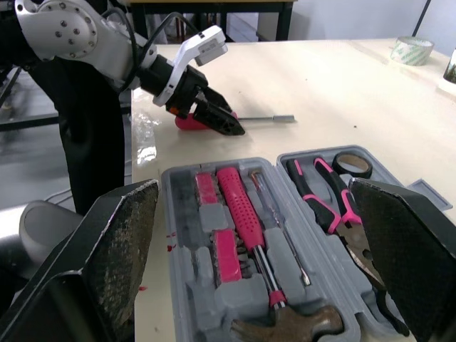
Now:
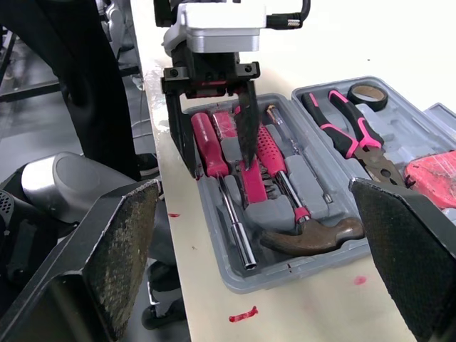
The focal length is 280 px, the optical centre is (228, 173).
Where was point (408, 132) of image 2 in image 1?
hidden
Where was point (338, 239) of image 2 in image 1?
[314, 333]
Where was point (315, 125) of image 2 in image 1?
[298, 196]
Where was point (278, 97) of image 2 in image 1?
[262, 162]
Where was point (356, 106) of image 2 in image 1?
[340, 176]
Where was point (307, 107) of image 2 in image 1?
[291, 175]
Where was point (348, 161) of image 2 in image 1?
[329, 238]
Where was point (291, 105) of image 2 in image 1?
[274, 172]
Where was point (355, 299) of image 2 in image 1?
out of view
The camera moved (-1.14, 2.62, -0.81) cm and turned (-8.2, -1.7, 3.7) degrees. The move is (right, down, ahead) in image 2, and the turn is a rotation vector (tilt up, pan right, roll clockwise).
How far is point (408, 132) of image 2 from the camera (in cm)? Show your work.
Same point in image 1: hidden, so can't triangulate
Estimated depth ≈ 27.1 cm
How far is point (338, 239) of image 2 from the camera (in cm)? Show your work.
Same point in image 1: (314, 333)
Lens distortion: small
Corrected for the turn = (314, 333) rotated by (8.2, 1.7, -3.7) degrees = (326, 279)
Disparity in y = 279 - 239 = 40 px
Pixels from centre = 279 - 173 = 106 px
Depth = (focal length × move down - pixels from centre × move ahead) / disparity = (280 × 2.62 - 106 × (-0.81)) / 40 = (733.6 - (-85.86)) / 40 = 819.46 / 40 = 20.5 cm
